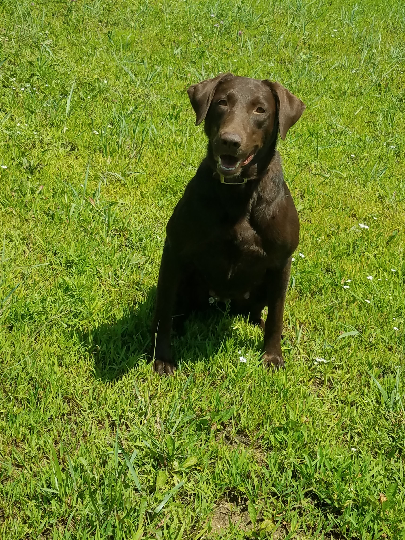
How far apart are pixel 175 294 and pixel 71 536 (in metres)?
1.30

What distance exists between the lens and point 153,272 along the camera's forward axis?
11.0 ft

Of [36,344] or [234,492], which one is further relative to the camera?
[36,344]

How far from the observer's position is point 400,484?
7.19ft

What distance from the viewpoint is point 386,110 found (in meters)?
5.80

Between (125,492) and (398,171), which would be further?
(398,171)

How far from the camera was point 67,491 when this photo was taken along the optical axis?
1.99m

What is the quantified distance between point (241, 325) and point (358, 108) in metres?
3.66

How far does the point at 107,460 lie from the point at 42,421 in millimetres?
356

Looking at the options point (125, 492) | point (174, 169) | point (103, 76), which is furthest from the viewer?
point (103, 76)

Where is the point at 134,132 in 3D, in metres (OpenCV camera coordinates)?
(-0.58, -1.18, 4.45)

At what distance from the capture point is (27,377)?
2.45m

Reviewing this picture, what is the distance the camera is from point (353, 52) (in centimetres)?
716

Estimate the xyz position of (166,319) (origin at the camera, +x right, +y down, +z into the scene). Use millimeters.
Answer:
(-194, 268, 2830)

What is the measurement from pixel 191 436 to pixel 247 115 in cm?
153

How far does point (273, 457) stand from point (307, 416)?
12.9 inches

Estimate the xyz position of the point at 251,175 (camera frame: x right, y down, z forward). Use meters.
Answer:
(0.24, -0.47, 2.58)

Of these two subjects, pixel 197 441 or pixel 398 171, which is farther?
pixel 398 171

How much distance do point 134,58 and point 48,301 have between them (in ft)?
12.5

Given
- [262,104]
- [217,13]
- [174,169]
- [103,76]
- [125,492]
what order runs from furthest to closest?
[217,13] > [103,76] > [174,169] > [262,104] > [125,492]

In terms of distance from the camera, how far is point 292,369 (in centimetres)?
282

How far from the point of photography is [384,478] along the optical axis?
223cm

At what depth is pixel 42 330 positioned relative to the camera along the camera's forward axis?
273 cm
